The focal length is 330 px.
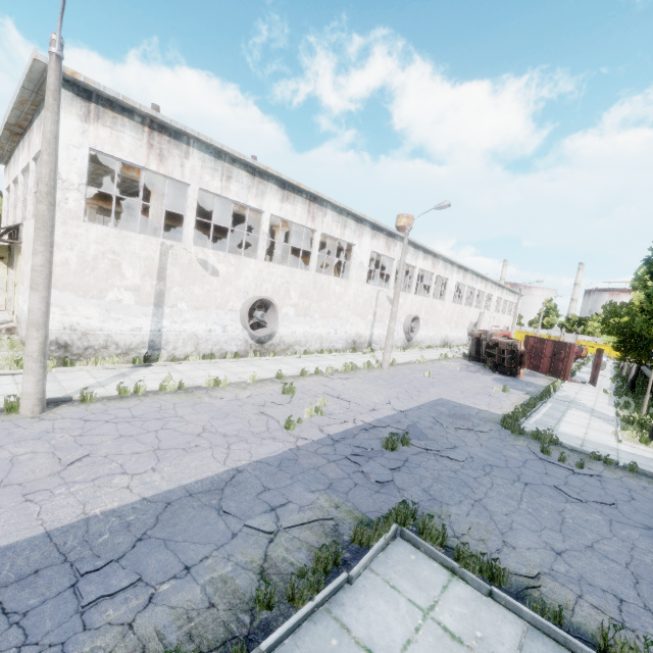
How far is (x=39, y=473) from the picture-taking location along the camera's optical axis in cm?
603

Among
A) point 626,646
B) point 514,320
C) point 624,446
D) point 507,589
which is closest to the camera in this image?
point 626,646

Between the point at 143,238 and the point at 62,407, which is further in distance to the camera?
the point at 143,238

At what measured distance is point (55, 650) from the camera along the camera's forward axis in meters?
3.36

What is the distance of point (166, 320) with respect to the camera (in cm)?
1466

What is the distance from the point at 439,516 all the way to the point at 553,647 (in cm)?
244

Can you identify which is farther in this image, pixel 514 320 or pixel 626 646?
pixel 514 320

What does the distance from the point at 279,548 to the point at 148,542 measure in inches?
76.5

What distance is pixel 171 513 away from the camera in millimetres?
5520

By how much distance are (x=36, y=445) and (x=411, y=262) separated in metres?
28.3

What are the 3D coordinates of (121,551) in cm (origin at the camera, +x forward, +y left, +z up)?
(464, 291, -320)

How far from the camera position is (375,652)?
3797 mm

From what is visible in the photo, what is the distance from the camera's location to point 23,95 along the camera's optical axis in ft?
41.6

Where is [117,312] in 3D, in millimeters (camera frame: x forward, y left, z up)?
(13180, 8423, 556)

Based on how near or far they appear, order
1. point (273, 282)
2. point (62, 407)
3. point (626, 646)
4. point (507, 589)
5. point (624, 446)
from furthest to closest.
point (273, 282) → point (624, 446) → point (62, 407) → point (507, 589) → point (626, 646)

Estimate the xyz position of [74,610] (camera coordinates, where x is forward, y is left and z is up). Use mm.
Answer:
(3771, 2905, -3282)

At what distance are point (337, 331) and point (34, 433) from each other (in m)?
18.1

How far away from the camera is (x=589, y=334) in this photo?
7544 cm

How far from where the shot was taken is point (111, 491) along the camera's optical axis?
585 centimetres

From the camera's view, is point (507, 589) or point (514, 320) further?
point (514, 320)

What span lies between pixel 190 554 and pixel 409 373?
675 inches

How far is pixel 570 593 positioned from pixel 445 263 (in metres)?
33.7

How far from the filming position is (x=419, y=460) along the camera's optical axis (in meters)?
8.80
